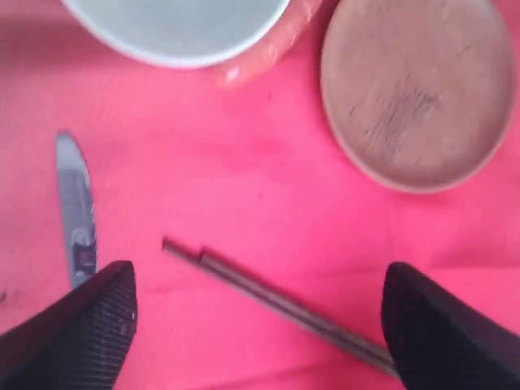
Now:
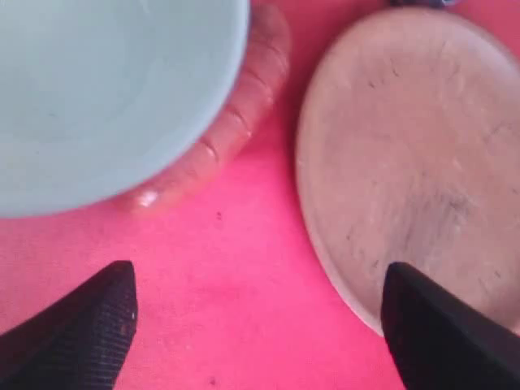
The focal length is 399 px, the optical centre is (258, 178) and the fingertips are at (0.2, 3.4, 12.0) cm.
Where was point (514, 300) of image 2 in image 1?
[462, 164]
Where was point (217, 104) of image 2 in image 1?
[277, 14]
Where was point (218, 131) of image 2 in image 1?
[277, 32]
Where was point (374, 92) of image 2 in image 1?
[381, 16]
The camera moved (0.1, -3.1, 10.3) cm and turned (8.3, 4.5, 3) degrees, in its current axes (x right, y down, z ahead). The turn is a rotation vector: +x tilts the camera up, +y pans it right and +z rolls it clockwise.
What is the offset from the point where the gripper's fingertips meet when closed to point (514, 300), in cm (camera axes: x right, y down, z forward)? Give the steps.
Match in image 1: (462, 164)
Lens distortion: small
With the camera's turn undone = (462, 164) rotated by (-8.3, -4.5, -3) degrees = (425, 212)
Shift in x = 425 - 514 = -89 px
Pixels from centre = 425 - 258 = 167 px
Depth = (focal length * move right - pixels from centre * move ahead) / shift = (399 * 0.1 - 167 * 10.3) / (-89) = (39.9 - 1720.1) / (-89) = -1680.2 / (-89) = 18.9 cm
Right of the camera = (x - centre x) * depth / focal length = (514 - 258) * 18.9 / 399 = 12.1 cm
Down from the camera = (y - centre y) * depth / focal length = (300 - 178) * 18.9 / 399 = 5.8 cm
From the fingertips = (right, down, depth) - fingertips = (12.1, 5.8, 18.9) - (0.2, 3.4, 12.0) = (11.9, 2.4, 6.9) cm
Between the fingers? no
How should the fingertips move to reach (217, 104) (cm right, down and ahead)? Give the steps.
Match in image 1: (277, 14)
Lens distortion: small, but the shift is too small to rely on once the turn is undone
Depth by eye ≈ 11.2 cm
Right of the camera = (x - centre x) * depth / focal length = (217 - 258) * 11.2 / 399 = -1.2 cm
Down from the camera = (y - centre y) * depth / focal length = (104 - 178) * 11.2 / 399 = -2.1 cm
From the fingertips = (right, down, depth) - fingertips = (-1.2, -2.1, 11.2) - (0.2, 3.4, 12.0) = (-1.4, -5.5, -0.8) cm
Between the fingers? no
